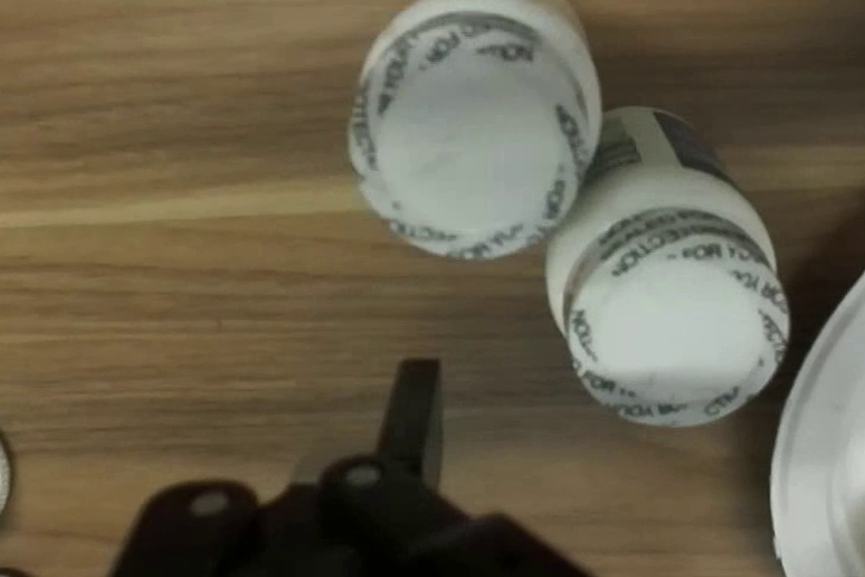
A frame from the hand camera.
Input: What's the grasp width for the bottle cap located at column 674, row 306 (cm)? Just the number.
Output: 3.8
Input: Find the distance between the bottle cap located at column 674, row 306 and the camera. Give it in cm. Just the number.
Output: 15.2
